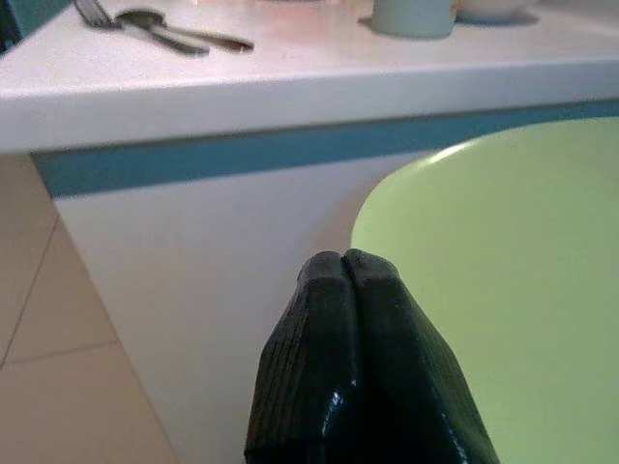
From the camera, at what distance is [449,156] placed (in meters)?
0.277

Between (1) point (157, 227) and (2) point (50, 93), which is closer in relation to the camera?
(2) point (50, 93)

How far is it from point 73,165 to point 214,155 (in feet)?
0.310

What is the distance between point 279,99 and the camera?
0.871 feet

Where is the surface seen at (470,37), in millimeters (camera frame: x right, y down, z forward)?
(155, -192, 385)

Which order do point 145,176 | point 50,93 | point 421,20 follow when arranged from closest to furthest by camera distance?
point 50,93
point 145,176
point 421,20

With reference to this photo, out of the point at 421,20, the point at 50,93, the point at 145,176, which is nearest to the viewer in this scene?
the point at 50,93

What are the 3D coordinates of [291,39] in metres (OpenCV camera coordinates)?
(-0.020, -0.181, 0.366)

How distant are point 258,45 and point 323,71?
97 mm

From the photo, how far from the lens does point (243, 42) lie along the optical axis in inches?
12.91

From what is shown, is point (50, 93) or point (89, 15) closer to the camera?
point (50, 93)

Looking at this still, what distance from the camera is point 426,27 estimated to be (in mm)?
363

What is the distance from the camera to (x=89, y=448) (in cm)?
81.0

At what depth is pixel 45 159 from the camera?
25.9 centimetres

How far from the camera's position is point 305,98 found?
27.0cm

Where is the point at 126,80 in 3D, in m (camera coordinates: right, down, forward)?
(-0.120, -0.097, 0.251)

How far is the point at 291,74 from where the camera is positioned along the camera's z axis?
0.871ft

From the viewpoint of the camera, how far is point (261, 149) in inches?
11.78

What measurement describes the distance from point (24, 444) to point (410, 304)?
1.060 m

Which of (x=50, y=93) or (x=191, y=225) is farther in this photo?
(x=191, y=225)

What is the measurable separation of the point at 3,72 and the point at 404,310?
0.315 m

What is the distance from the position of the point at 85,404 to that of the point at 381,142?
2.990 feet

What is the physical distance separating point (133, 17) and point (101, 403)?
0.826m
